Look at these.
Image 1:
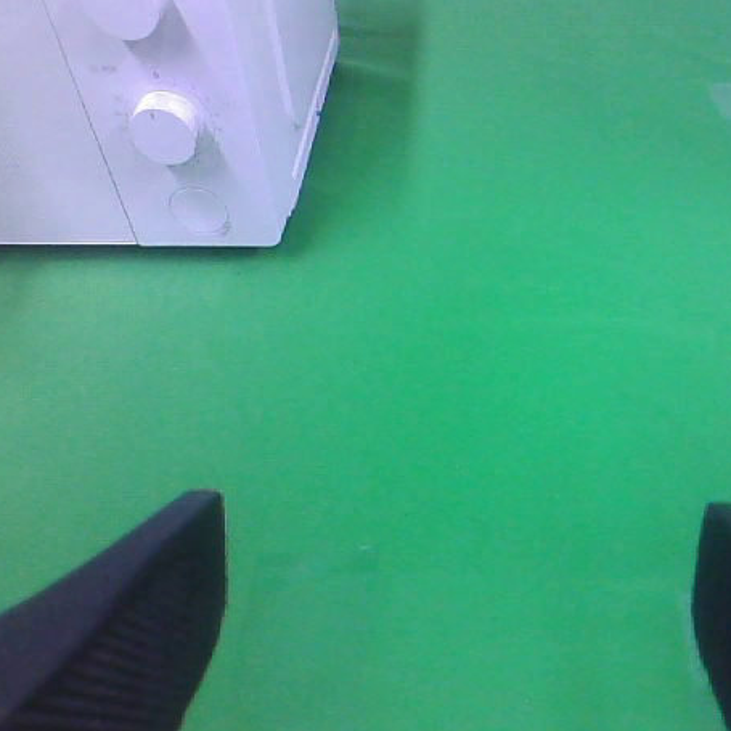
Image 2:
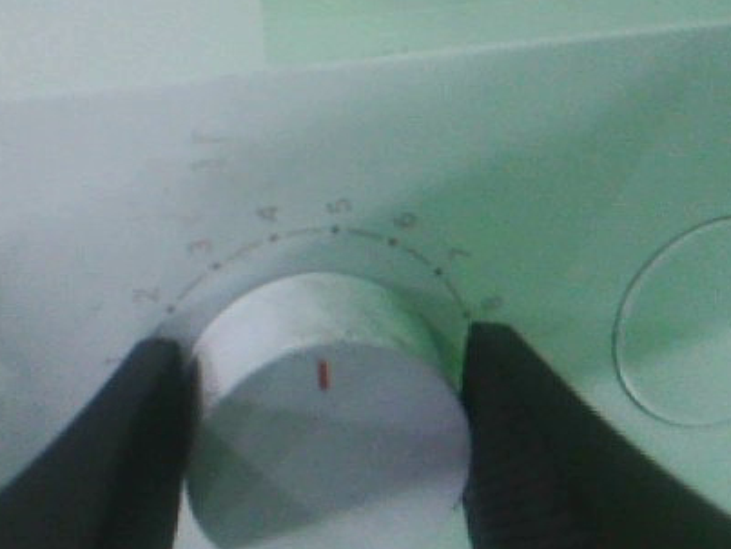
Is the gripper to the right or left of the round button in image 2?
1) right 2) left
2
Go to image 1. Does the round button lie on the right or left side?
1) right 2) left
2
